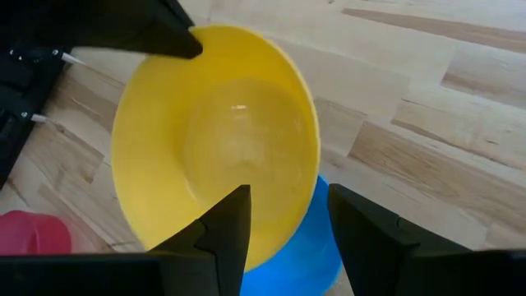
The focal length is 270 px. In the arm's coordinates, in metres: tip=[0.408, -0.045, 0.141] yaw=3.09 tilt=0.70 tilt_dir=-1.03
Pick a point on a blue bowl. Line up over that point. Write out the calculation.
Blue bowl: pixel (300, 272)
Spot straight below the gripper: (350, 200)
Offset right in the picture ≈ -0.046 m
Offset up in the picture ≈ -0.063 m
Picture right, in the arm's axes = (cos(yaw), sin(yaw)) = (cos(3.09), sin(3.09)) = (-0.999, 0.052)
Picture up, in the arm's axes = (-sin(yaw), cos(yaw)) = (-0.052, -0.999)
Move = offset right × picture right + offset up × picture up = -0.046 × (-0.999, 0.052) + (-0.063) × (-0.052, -0.999) = (0.049, 0.061) m
New position = tip + move = (0.408, -0.045) + (0.049, 0.061) = (0.457, 0.016) m
Length of the move = √(0.049² + 0.061²) = 0.078 m
Already lined up (within 0.02 m)? 0.078 ≥ 0.02, so no
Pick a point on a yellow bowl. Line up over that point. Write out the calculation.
Yellow bowl: pixel (216, 124)
Spot straight below the gripper: (350, 200)
Offset right in the picture ≈ -0.058 m
Offset up in the picture ≈ 0.044 m
Picture right, in the arm's axes = (cos(yaw), sin(yaw)) = (cos(3.09), sin(3.09)) = (-0.999, 0.052)
Picture up, in the arm's axes = (-sin(yaw), cos(yaw)) = (-0.052, -0.999)
Move = offset right × picture right + offset up × picture up = -0.058 × (-0.999, 0.052) + 0.044 × (-0.052, -0.999) = (0.056, -0.047) m
New position = tip + move = (0.408, -0.045) + (0.056, -0.047) = (0.464, -0.092) m
Length of the move = √(0.056² + (-0.047)²) = 0.073 m
Already lined up (within 0.02 m)? 0.073 ≥ 0.02, so no
